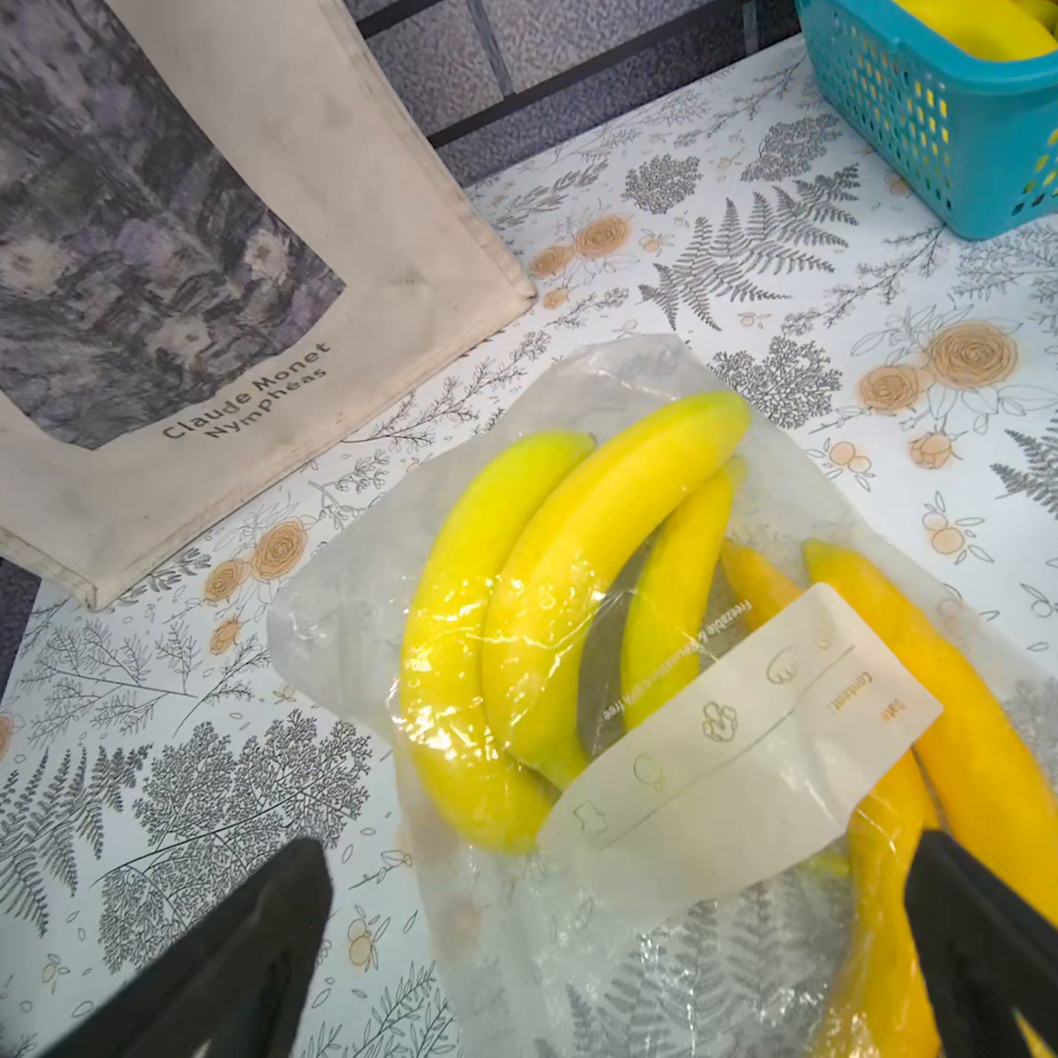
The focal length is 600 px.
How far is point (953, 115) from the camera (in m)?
0.27
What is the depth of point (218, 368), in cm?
32.1
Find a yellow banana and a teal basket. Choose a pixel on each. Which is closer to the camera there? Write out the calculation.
Yellow banana: pixel (673, 592), depth ≈ 20.7 cm
Teal basket: pixel (1008, 141), depth ≈ 26.5 cm
Compare the depths: 20.7 < 26.5
Answer: yellow banana
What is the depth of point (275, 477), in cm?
39.4
